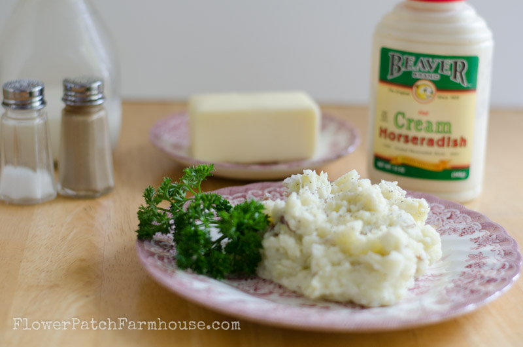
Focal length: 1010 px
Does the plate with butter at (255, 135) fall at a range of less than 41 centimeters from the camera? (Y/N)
N
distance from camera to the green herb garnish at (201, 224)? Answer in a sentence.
It's roughly 57.9 centimeters from the lens.
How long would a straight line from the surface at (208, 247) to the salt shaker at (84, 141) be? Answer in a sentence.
I'd say 16.8 centimeters.
